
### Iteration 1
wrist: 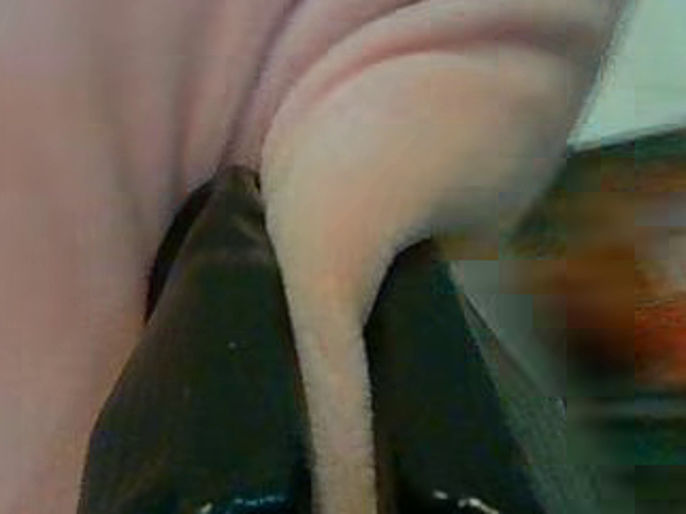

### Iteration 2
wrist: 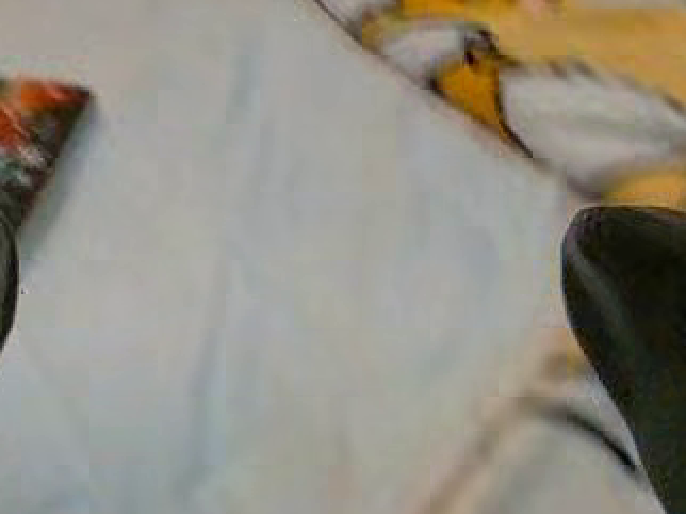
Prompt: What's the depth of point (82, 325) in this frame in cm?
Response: 36.0 cm

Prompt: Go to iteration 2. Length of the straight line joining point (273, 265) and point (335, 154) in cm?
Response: 9.7 cm

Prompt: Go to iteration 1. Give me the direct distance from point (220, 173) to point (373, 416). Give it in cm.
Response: 3.5 cm

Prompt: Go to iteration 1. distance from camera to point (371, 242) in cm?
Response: 7.3 cm

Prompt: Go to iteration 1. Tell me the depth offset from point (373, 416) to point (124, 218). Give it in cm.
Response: 2.7 cm

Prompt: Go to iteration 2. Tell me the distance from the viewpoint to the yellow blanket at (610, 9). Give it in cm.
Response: 58.3 cm

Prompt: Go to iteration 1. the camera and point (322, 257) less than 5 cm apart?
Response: no

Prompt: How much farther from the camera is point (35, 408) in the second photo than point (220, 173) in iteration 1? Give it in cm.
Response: 24.2 cm

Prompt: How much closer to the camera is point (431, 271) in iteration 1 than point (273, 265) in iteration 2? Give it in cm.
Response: 32.5 cm

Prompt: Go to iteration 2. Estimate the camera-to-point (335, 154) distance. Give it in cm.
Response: 46.9 cm

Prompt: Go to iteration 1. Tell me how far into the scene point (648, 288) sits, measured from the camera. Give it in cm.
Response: 30.7 cm

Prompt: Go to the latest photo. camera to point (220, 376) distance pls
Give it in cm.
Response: 35.2 cm

